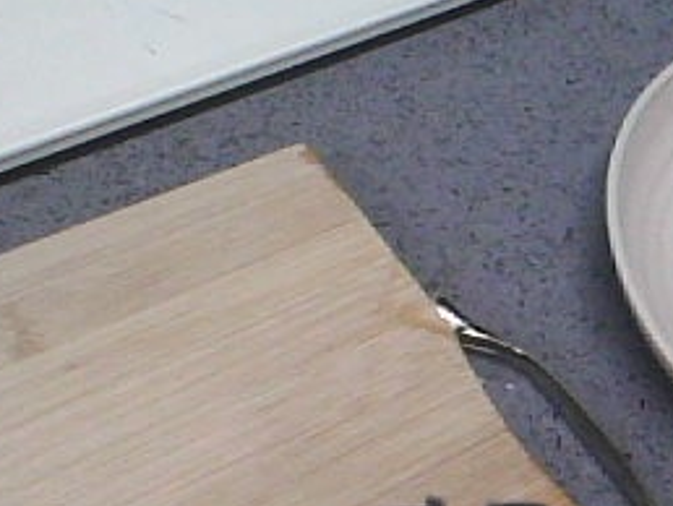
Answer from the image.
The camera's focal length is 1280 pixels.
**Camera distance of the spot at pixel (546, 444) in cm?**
33.5 centimetres.

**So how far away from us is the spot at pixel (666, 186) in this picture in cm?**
38.5 centimetres.

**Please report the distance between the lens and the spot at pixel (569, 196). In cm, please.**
39.8 centimetres.

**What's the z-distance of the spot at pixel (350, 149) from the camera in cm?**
40.7 centimetres.

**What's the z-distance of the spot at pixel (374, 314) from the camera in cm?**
34.5 centimetres.

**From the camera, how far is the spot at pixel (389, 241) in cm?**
38.2 centimetres.

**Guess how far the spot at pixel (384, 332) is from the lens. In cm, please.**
34.1 centimetres.

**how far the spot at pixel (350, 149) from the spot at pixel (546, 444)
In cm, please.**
12.1 centimetres.

